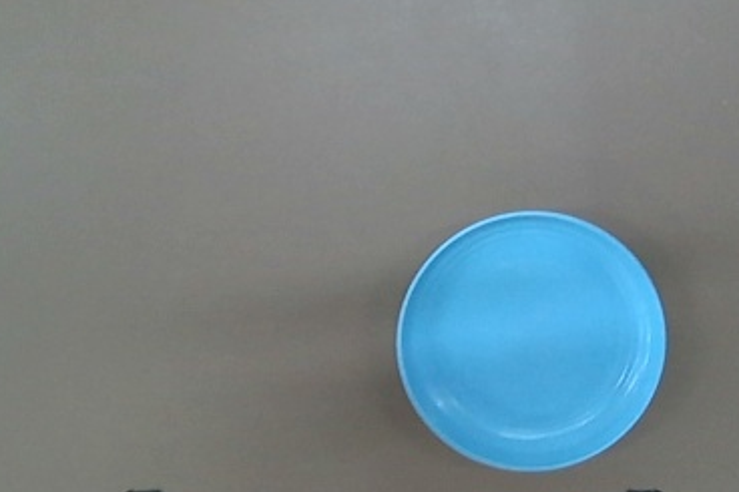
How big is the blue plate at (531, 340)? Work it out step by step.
Actual span ~ 19.7 cm
Opposite edges: (398, 341), (665, 341)
Span in the image = 665 - 398 = 267 px
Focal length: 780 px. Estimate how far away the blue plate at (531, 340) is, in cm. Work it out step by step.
Depth = focal length * actual span / span in the image = 780 * 19.7 / 267 = 57.6 cm
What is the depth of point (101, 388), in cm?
61.1
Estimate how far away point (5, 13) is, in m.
0.576
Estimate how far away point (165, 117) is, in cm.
58.3
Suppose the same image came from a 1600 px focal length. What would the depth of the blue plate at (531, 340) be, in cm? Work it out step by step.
Depth = focal length * actual span / span in the image = 1600 * 19.7 / 267 = 118.1 cm
